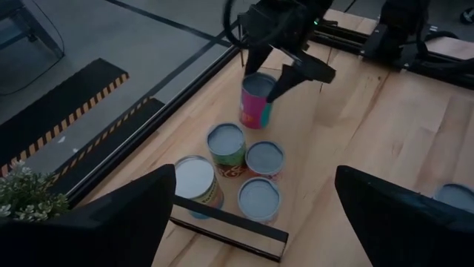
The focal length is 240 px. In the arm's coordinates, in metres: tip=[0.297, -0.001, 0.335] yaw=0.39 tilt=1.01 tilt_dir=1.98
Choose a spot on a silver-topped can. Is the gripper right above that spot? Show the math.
Silver-topped can: at (265, 154)
Spot straight below the gripper: below the image
Gap right in the image ≈ 0.023 m
Gap up in the image ≈ 0.167 m
Image right, in the arm's axes = (cos(yaw), sin(yaw)) = (cos(0.39), sin(0.39)) = (0.925, 0.380)
Image up, in the arm's axes = (-sin(yaw), cos(yaw)) = (-0.380, 0.925)
Move = gap right * image right + gap up * image up = 0.023 * (0.925, 0.380) + 0.167 * (-0.380, 0.925) = (-0.042, 0.163) m
New position = tip + move = (0.297, -0.001) + (-0.042, 0.163) = (0.255, 0.162) m
Length of the move = sqrt((-0.042)^2 + 0.163^2) = 0.168 m
Lined up (within 0.02 m)? 0.168 >= 0.02, so no
